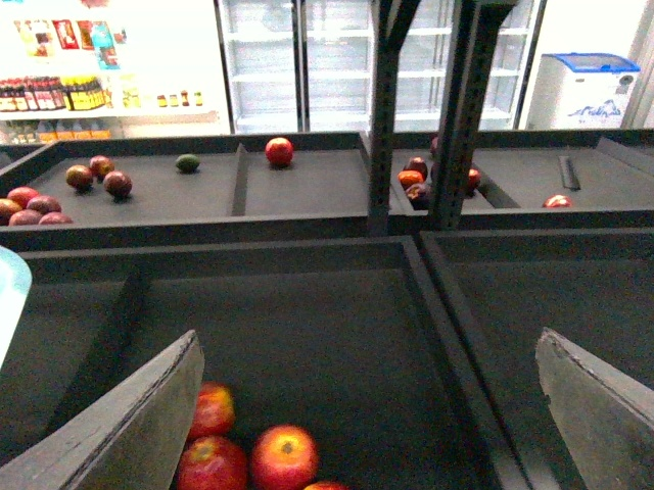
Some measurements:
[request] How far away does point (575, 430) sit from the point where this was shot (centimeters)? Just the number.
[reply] 8.5
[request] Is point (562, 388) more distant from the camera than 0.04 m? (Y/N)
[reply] Y
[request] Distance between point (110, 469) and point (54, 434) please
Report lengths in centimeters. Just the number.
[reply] 1.1
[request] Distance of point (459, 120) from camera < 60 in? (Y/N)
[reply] Y
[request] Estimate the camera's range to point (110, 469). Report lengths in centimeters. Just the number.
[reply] 6.6
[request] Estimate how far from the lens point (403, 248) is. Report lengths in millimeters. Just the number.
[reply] 851
